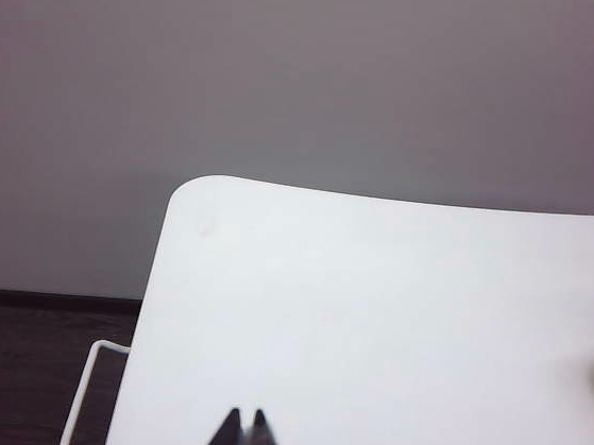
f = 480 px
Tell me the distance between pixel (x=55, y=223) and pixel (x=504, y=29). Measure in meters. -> 0.870 m
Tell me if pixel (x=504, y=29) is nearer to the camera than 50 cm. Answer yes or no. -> no
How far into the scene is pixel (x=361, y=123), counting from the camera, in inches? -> 31.2 in
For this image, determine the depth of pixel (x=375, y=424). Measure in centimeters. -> 30.6 cm
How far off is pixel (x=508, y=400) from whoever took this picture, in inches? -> 13.0 in
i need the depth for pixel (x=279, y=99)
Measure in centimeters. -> 76.6 cm
